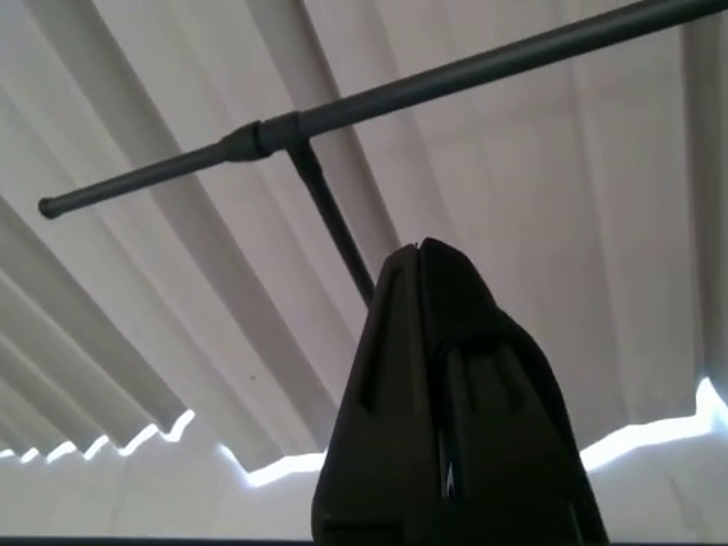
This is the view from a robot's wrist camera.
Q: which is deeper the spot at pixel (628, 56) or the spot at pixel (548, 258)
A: the spot at pixel (548, 258)
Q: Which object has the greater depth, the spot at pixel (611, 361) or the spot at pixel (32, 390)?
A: the spot at pixel (32, 390)
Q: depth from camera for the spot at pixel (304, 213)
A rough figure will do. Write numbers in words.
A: one hundred two centimetres
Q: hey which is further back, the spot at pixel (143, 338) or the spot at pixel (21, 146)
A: the spot at pixel (143, 338)
